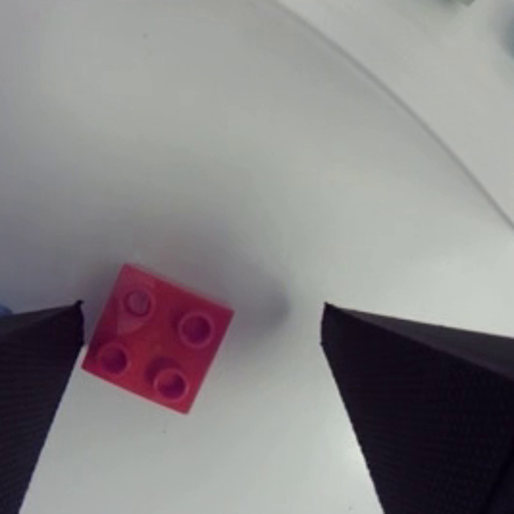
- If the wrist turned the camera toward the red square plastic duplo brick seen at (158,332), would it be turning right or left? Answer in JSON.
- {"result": "left"}
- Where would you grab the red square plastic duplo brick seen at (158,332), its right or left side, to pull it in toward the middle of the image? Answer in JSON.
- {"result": "right"}
